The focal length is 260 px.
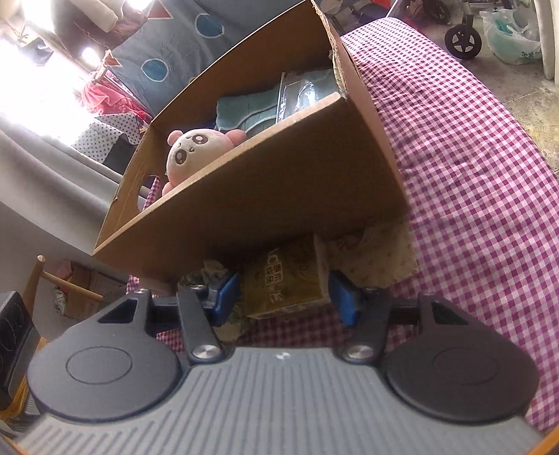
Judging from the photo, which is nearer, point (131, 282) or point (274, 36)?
point (274, 36)

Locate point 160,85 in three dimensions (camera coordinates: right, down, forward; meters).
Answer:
(-1.020, -1.122, 1.811)

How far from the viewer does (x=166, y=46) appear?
1501mm

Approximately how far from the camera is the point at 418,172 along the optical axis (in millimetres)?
209

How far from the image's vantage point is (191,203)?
186mm

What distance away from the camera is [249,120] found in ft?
1.203

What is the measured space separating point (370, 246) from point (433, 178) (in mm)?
81

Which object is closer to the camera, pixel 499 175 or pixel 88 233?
pixel 499 175

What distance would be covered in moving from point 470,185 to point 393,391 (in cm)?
18.9

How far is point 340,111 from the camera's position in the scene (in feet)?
0.423

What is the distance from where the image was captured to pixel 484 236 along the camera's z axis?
0.150 m

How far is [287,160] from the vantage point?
152 mm

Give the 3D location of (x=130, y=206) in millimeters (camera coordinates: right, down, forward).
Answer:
(-261, -22, 394)

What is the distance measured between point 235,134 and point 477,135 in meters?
0.302

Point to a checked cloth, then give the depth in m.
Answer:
(465, 147), 0.186 m

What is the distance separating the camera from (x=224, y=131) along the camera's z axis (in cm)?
37.8

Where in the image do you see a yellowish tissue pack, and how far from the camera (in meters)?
(282, 280), 0.216 meters

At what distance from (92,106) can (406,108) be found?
8.822 feet

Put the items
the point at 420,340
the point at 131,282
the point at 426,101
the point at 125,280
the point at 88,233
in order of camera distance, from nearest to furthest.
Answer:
the point at 420,340, the point at 426,101, the point at 131,282, the point at 88,233, the point at 125,280
